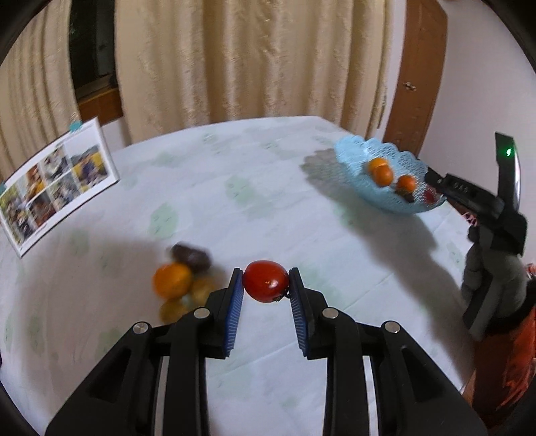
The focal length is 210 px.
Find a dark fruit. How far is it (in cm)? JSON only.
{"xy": [196, 259], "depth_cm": 18.6}
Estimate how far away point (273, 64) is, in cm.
54.5
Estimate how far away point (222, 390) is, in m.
0.125
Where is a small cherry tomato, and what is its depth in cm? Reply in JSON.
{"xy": [265, 279], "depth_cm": 10.6}
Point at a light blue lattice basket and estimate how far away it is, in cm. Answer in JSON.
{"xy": [354, 152], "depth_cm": 35.9}
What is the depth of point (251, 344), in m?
0.158
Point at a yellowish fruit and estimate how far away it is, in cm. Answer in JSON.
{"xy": [172, 309], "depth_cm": 15.5}
